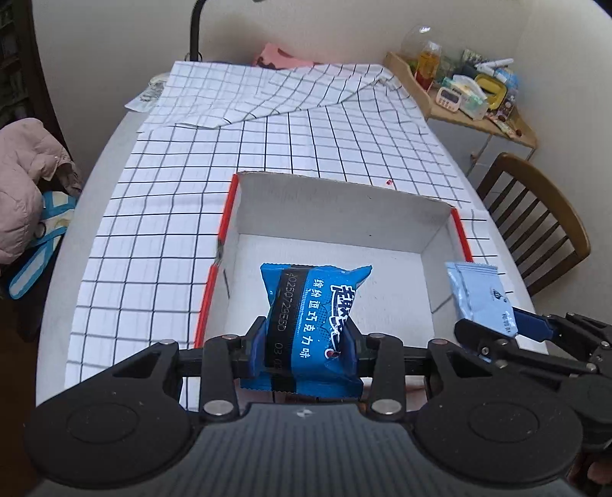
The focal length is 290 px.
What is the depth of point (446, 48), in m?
0.771
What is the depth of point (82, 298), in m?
0.299
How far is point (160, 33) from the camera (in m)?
0.617
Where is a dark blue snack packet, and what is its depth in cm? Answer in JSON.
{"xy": [309, 354], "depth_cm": 12.8}
